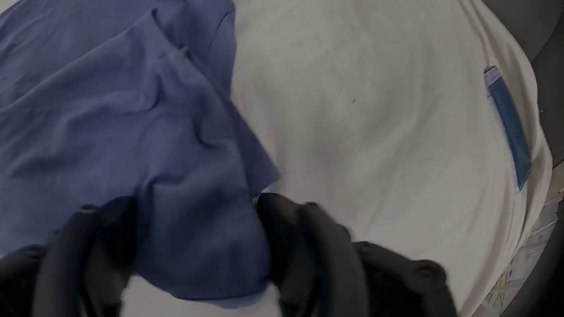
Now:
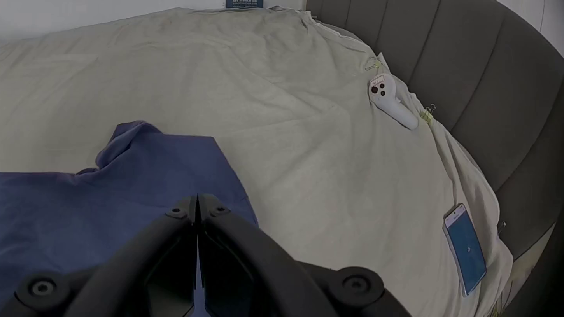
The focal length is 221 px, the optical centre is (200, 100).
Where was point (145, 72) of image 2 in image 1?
out of view
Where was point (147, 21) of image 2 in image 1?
out of view
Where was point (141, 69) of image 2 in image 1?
out of view
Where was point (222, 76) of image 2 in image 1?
out of view
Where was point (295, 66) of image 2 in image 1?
out of view
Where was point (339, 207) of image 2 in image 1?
[348, 22]
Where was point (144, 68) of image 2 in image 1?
out of view
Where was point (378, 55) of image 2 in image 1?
out of view
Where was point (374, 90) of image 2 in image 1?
out of view
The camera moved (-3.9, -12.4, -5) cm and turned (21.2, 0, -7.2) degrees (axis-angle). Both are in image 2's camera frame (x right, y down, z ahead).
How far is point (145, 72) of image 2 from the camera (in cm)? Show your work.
Match in image 1: out of view, so can't triangulate
Depth ≈ 47.5 cm
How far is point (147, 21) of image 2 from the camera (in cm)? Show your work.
Match in image 1: out of view, so can't triangulate
Depth ≈ 80.0 cm
